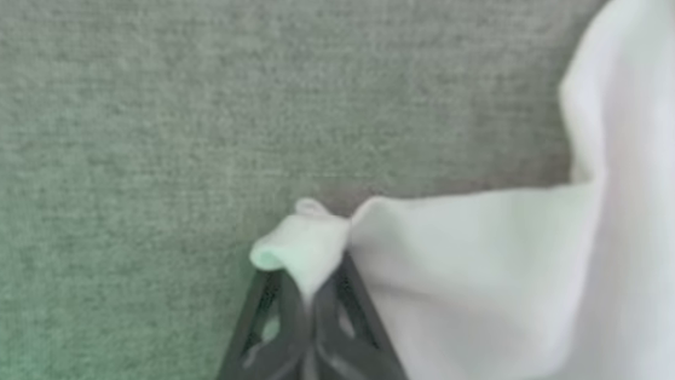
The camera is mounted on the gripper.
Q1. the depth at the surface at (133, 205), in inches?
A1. About 3.7 in from the camera.

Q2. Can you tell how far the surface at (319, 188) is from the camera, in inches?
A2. Roughly 3.9 in from the viewpoint.

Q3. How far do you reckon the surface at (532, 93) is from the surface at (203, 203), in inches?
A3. It's about 2.3 in.

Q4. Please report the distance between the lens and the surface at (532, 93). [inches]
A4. About 4.0 in.

